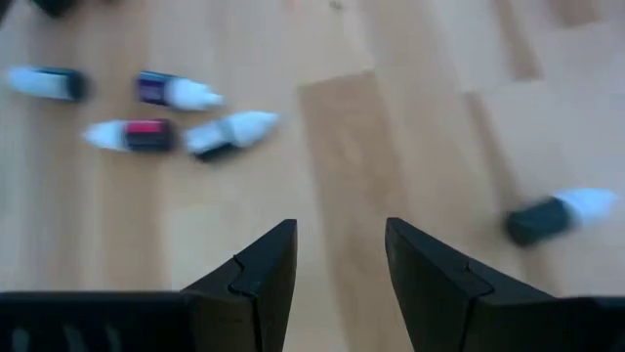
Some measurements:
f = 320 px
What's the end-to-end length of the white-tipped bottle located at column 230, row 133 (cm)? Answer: About 5.1 cm.
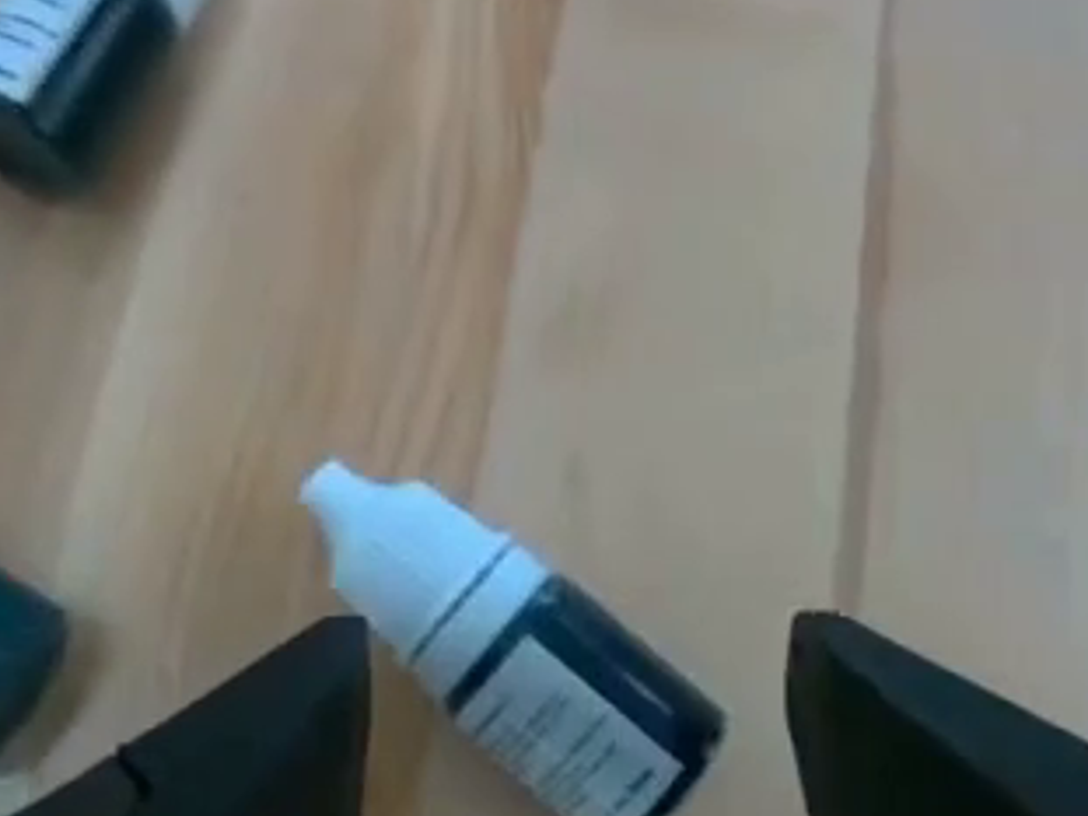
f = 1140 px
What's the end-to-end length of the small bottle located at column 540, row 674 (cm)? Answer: About 5.1 cm.
